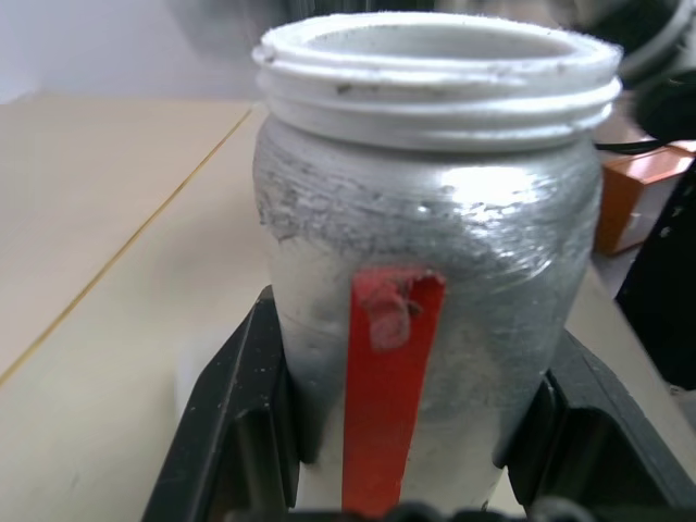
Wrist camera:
the point at [594, 27] camera distance (millimeters)	249
measured depth of the point at [184, 21] (millimeters)	806
depth reading for the point at [385, 44] (millimeters)	67
depth at the point at [457, 29] (millimeters)	66
the point at [85, 314] depth (millimeters)	280
range to the point at [566, 463] (millimeters)	63
